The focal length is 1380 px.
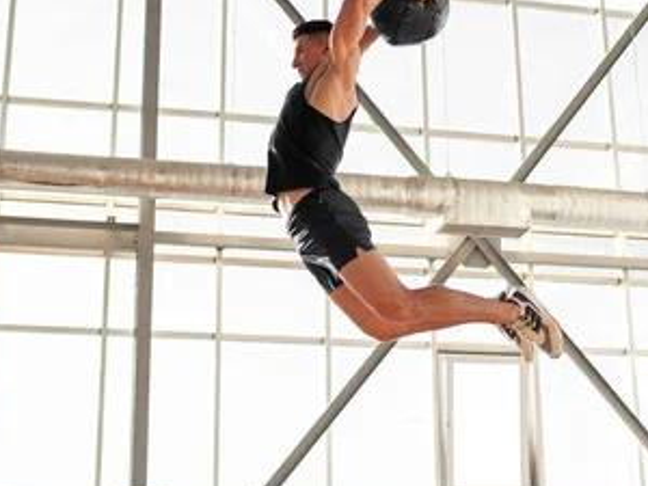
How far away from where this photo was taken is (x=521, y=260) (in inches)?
569

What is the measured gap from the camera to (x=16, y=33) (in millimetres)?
14086

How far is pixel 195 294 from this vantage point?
44.9ft

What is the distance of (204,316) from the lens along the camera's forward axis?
44.7ft

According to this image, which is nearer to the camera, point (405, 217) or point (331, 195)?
point (331, 195)

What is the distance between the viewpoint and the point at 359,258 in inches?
245

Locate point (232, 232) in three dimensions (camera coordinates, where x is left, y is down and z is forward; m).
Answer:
(0.93, -0.11, 14.03)

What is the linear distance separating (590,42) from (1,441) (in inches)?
305

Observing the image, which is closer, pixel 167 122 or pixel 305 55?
pixel 305 55

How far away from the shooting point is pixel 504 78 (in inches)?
597

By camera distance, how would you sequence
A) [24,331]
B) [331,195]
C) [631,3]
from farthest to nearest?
[631,3] → [24,331] → [331,195]

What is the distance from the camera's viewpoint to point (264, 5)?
14673 millimetres

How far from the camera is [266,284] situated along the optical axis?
1391 centimetres

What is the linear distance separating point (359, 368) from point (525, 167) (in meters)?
2.64

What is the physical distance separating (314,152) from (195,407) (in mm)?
7308

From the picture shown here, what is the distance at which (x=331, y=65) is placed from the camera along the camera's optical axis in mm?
6231

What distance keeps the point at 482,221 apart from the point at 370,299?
22.5 ft

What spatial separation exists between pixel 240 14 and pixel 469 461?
5.22m

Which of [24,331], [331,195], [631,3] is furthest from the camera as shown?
[631,3]

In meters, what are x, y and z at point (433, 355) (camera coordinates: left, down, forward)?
(-1.10, 1.14, 14.00)

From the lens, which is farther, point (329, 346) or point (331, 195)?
point (329, 346)

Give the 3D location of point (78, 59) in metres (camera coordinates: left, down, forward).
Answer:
(2.51, -1.88, 14.21)

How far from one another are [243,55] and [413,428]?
4.27 meters
